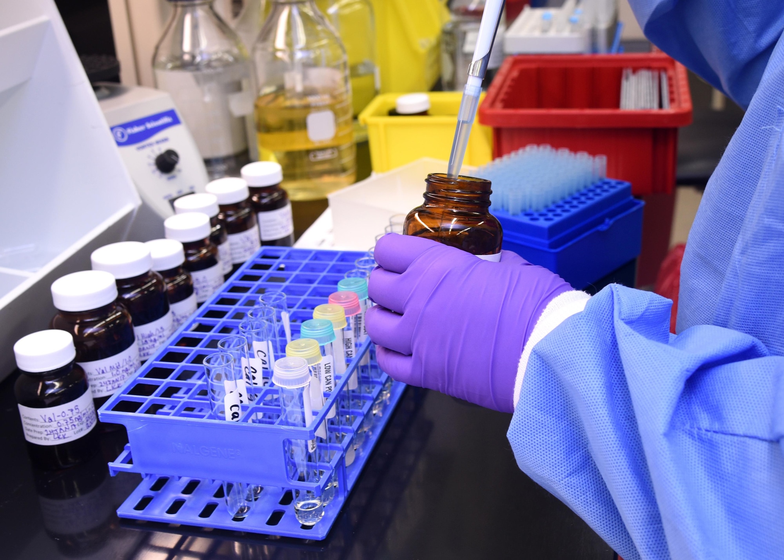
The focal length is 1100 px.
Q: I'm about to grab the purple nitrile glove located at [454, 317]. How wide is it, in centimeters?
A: 10.0 cm
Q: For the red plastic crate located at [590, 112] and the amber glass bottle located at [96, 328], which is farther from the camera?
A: the red plastic crate
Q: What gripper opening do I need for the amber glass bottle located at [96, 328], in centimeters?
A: 5.2 cm
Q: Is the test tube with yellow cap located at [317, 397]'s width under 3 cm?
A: yep
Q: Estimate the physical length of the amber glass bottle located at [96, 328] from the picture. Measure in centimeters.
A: 8.2 cm
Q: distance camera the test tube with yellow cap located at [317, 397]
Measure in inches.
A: 27.2 in
